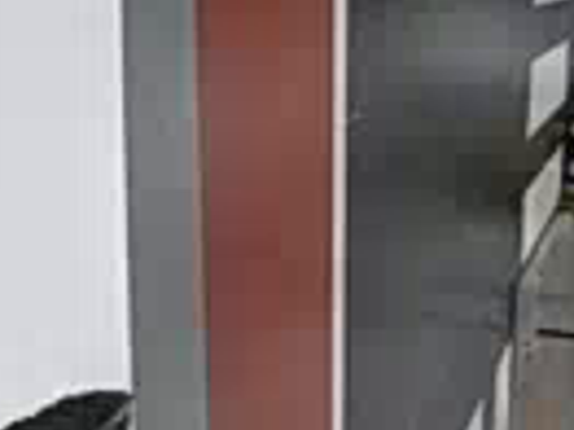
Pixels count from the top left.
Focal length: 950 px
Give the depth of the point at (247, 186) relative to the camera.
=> Around 8.6 ft
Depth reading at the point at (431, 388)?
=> Around 15.2 ft
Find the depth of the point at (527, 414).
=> Around 24.1 ft
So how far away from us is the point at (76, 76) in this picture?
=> Around 1.5 ft
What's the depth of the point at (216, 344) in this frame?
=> Around 8.4 ft
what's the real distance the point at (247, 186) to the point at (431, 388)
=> Around 7.8 ft
